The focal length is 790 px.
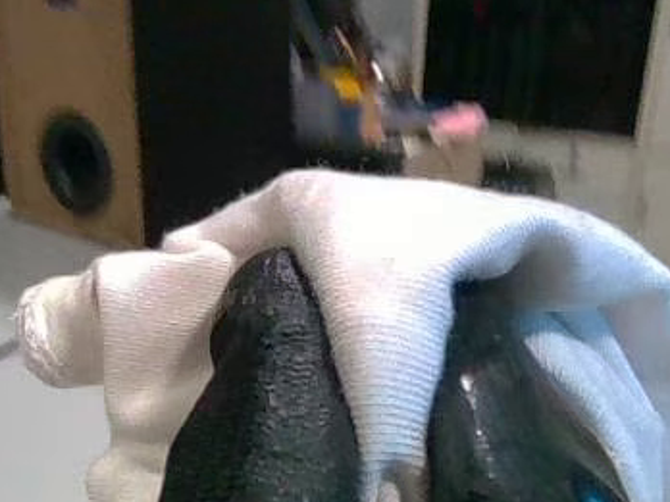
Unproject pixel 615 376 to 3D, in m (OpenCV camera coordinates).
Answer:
(0.034, 0.015, 0.099)

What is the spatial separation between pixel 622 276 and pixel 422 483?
0.046m

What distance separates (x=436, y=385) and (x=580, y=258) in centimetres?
3.3

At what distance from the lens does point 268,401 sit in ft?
0.204

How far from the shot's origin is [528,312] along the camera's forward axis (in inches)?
3.68

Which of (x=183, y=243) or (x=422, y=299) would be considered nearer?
(x=422, y=299)

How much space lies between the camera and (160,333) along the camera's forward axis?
0.107 m

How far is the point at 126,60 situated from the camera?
729 mm

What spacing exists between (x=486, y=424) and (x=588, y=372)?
36 millimetres

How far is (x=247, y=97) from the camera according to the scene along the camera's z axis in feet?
2.821

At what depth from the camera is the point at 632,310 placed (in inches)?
3.99

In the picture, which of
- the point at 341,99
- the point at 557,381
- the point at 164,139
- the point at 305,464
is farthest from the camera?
the point at 341,99

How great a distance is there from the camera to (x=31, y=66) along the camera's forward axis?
0.792m

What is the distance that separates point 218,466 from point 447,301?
2.6 centimetres

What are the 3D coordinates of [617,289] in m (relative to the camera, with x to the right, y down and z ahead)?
(0.034, 0.005, 0.097)

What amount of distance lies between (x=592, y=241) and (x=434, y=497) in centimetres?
4.2

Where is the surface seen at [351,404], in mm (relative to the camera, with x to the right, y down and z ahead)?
(1, 12, 64)

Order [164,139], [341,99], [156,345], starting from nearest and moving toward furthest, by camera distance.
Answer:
[156,345]
[164,139]
[341,99]

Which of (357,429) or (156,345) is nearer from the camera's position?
(357,429)

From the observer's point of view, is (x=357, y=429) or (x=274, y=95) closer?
(x=357, y=429)

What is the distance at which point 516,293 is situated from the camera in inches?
3.58

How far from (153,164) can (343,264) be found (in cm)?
71.9

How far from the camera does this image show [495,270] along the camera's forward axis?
83 millimetres
